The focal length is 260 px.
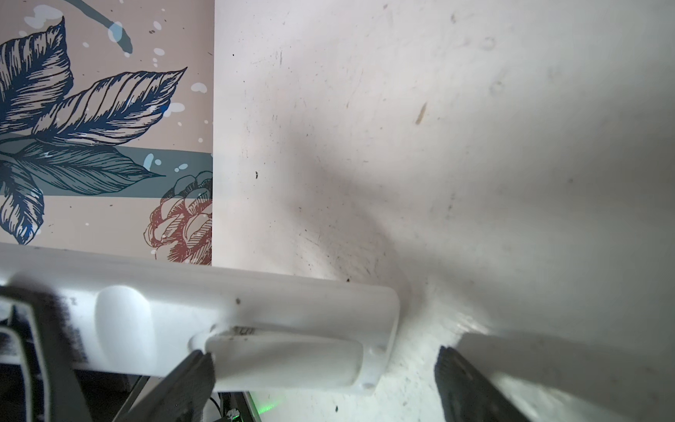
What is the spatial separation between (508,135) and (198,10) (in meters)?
0.579

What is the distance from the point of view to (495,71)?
0.086m

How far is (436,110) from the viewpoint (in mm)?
103

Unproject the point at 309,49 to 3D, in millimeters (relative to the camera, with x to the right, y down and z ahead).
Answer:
(-20, -104, 179)

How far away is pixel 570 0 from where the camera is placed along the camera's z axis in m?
0.072

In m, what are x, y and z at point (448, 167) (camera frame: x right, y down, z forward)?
(0.041, -0.015, 0.100)

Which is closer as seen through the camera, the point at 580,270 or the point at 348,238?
the point at 580,270

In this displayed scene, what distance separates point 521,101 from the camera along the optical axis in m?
0.081

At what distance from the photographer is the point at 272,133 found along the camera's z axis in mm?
235

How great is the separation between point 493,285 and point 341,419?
12.8cm

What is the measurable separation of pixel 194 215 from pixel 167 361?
0.470 metres

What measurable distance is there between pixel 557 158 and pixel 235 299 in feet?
0.363

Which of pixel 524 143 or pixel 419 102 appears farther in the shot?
pixel 419 102

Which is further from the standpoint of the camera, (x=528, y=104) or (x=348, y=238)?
(x=348, y=238)

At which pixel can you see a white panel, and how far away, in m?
(285, 358), 0.097 m

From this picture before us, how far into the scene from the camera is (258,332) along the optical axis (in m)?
0.096

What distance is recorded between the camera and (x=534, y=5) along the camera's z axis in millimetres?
78

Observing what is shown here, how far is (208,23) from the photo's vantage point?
472 millimetres
